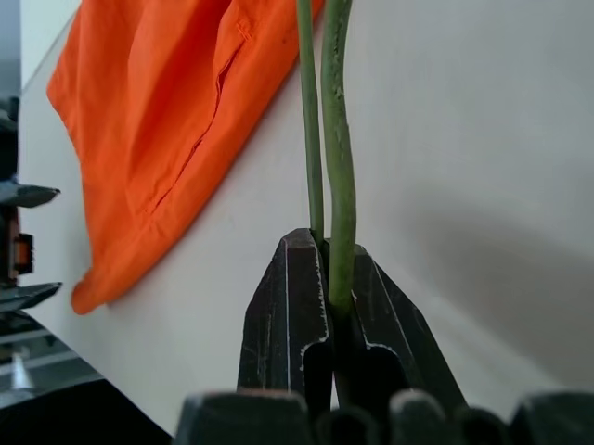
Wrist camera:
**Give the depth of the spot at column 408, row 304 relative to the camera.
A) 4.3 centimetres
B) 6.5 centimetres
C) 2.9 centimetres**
B) 6.5 centimetres

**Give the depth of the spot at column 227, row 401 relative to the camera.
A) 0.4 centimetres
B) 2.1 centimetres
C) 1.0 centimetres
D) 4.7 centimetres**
D) 4.7 centimetres

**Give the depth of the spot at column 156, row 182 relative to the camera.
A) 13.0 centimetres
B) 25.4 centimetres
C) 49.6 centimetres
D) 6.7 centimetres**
B) 25.4 centimetres

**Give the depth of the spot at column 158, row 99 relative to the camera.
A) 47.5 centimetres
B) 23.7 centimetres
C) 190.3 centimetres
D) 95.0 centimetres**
B) 23.7 centimetres

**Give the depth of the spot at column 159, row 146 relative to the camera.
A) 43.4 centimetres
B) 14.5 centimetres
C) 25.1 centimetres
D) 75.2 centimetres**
C) 25.1 centimetres

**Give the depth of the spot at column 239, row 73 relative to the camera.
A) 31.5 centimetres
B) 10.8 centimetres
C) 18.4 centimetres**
C) 18.4 centimetres

